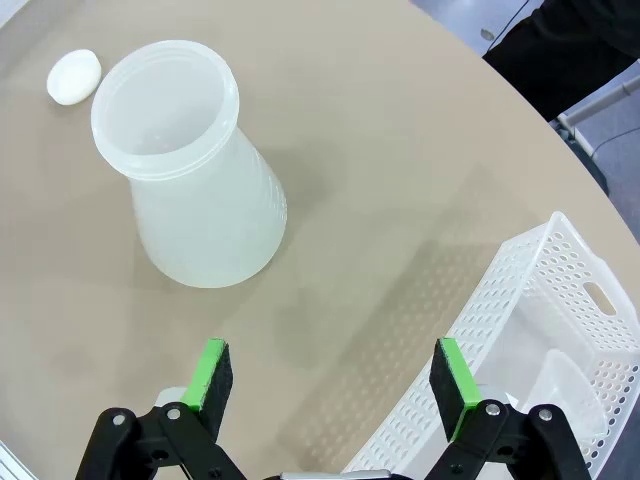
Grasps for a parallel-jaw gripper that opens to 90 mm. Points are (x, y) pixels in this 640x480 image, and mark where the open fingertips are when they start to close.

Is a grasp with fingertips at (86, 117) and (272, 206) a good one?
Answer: Yes

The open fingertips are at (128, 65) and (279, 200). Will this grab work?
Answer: Yes

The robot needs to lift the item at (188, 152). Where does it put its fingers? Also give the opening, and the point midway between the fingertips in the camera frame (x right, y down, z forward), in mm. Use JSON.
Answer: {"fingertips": [[92, 199], [278, 179]], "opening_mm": 72, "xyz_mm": [-52, -20, 124]}

